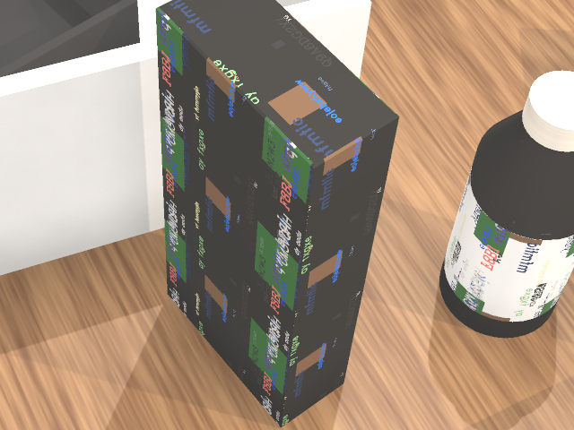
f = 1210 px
Could you check which is nearer to the camera, the bottle at (517, 218) or the box at (267, 193)? Answer: I'd say the box.
For this image, determine the depth of the spot at (271, 21). Answer: Roughly 16.1 inches from the viewpoint.
Of the spot at (361, 311) and the spot at (30, 117), which is a longer way from the camera? Answer: Probably the spot at (361, 311).
Say which is more distant from the camera: the spot at (475, 267) or the spot at (421, 139). Answer: That's the spot at (421, 139).
Estimate the distance from the camera to the spot at (486, 297). Answer: Roughly 21.1 inches from the viewpoint.
